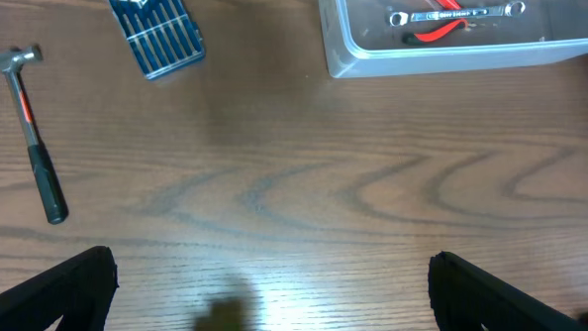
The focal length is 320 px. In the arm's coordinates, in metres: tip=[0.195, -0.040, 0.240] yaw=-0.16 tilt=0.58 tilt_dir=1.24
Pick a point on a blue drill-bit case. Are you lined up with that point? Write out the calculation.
Blue drill-bit case: at (159, 29)
Going straight down, the gripper lands at: (246, 211)
Offset right in the image: about -0.096 m
Offset up in the image: about 0.192 m
Image right, in the arm's axes = (cos(yaw), sin(yaw)) = (cos(-0.16), sin(-0.16)) = (0.987, -0.159)
Image up, in the arm's axes = (-sin(yaw), cos(yaw)) = (0.159, 0.987)
Move = offset right * image right + offset up * image up = -0.096 * (0.987, -0.159) + 0.192 * (0.159, 0.987) = (-0.064, 0.205) m
New position = tip + move = (0.195, -0.040) + (-0.064, 0.205) = (0.131, 0.165) m
Distance to move = sqrt((-0.064)^2 + 0.205^2) = 0.215 m
Lined up (within 0.02 m)? 0.215 >= 0.02, so no
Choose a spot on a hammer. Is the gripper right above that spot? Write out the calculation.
Hammer: at (8, 61)
Going straight down, the gripper lands at: (246, 211)
Offset right in the image: about -0.245 m
Offset up in the image: about 0.150 m
Image right, in the arm's axes = (cos(yaw), sin(yaw)) = (cos(-0.16), sin(-0.16)) = (0.987, -0.159)
Image up, in the arm's axes = (-sin(yaw), cos(yaw)) = (0.159, 0.987)
Move = offset right * image right + offset up * image up = -0.245 * (0.987, -0.159) + 0.150 * (0.159, 0.987) = (-0.218, 0.187) m
New position = tip + move = (0.195, -0.040) + (-0.218, 0.187) = (-0.023, 0.147) m
Distance to move = sqrt((-0.218)^2 + 0.187^2) = 0.287 m
Lined up (within 0.02 m)? 0.287 >= 0.02, so no
